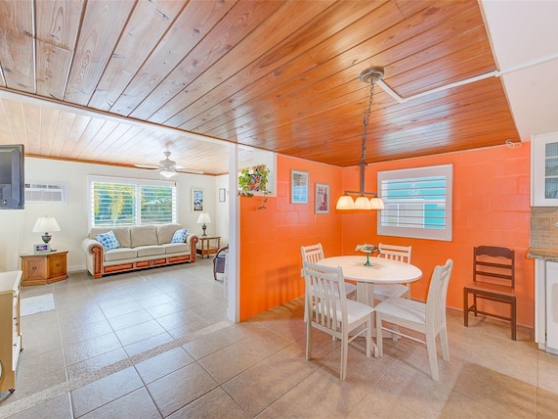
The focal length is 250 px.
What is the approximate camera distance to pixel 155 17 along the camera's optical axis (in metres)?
1.05

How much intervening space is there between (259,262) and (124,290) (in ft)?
8.25

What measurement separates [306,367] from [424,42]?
94.4 inches

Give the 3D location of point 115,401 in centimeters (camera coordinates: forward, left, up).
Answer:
(178, 115, -135)

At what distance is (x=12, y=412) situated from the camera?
1.67 meters

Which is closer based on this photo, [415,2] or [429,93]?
[415,2]

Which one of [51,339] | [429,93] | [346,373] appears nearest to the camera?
[429,93]

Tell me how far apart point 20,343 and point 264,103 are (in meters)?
3.09

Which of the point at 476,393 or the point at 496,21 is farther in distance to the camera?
the point at 476,393

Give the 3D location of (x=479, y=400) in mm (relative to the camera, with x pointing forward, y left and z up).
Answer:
(1829, -1420, -1355)

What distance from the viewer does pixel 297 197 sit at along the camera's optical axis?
3750 millimetres

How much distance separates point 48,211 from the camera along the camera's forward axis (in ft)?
16.2

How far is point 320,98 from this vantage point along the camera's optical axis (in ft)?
6.00

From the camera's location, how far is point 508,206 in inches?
120

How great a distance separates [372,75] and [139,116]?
74.0 inches

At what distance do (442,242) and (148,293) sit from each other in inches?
174

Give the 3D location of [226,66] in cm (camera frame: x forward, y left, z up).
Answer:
(141, 30, 80)

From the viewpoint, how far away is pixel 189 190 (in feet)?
22.7

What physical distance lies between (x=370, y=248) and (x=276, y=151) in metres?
1.72

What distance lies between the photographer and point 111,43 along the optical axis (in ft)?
3.97

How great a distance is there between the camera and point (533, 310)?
9.45 ft

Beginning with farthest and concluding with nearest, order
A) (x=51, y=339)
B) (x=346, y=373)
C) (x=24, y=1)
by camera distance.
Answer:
(x=51, y=339) → (x=346, y=373) → (x=24, y=1)

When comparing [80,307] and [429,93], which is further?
[80,307]
